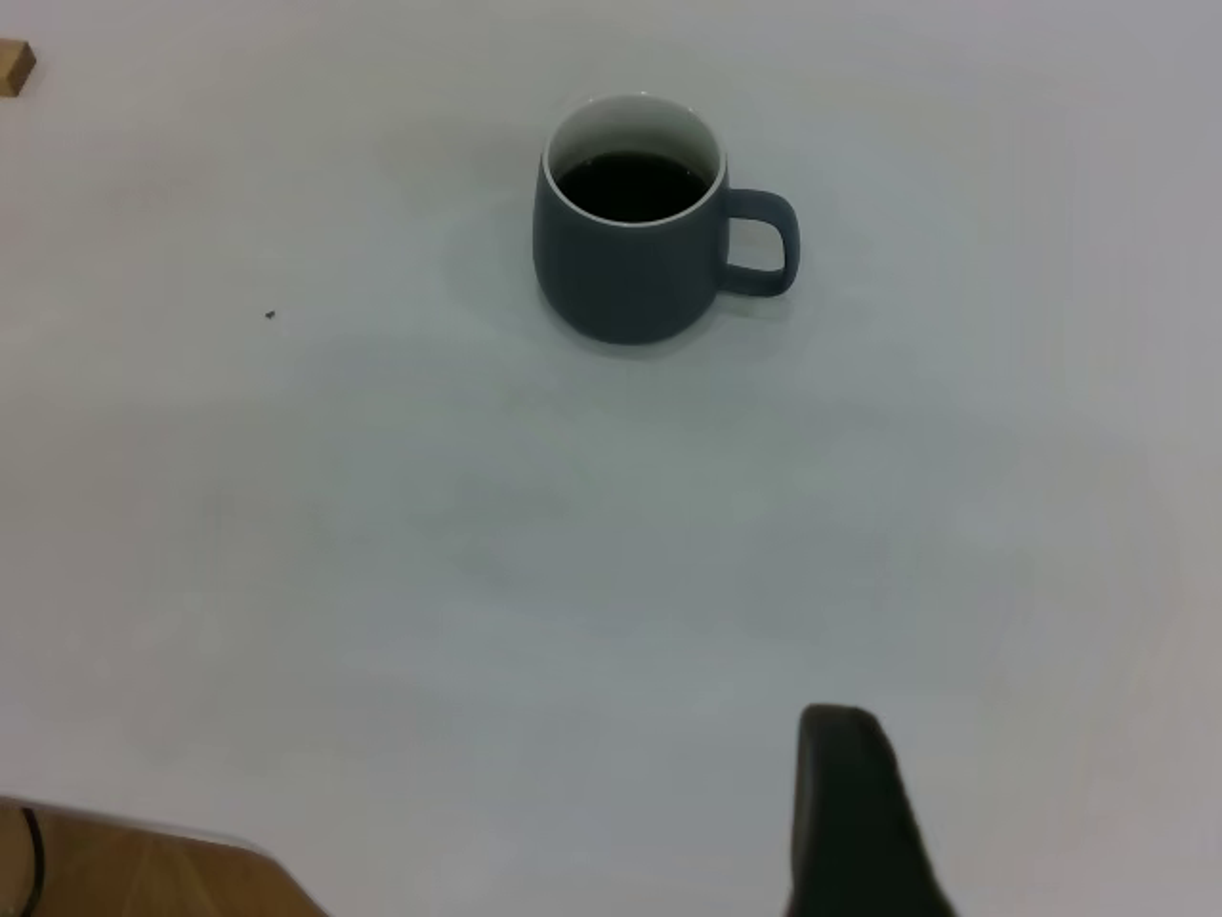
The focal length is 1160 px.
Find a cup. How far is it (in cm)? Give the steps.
Pixel: (640, 251)
Opposite edges: (607, 97), (695, 321)
Apparent span = √((695 - 607)² + (321 - 97)²) = 241 px
Real span ≈ 11.2 cm
Depth = focal length · real span / apparent span = 1160 · 11.2 / 241 = 53.9 cm
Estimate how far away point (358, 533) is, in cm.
51.7
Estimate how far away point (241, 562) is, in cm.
50.8
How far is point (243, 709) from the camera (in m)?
0.475
